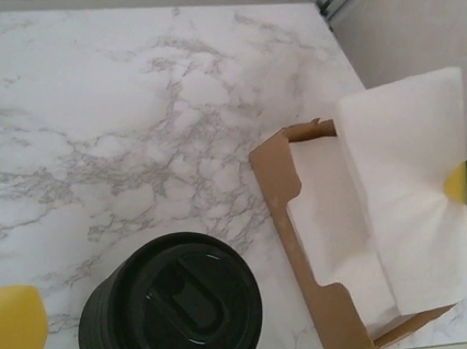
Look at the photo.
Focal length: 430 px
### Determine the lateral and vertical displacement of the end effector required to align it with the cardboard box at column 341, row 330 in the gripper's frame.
6.8 cm to the right, 21.8 cm down

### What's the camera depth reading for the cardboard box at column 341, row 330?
36.2 cm

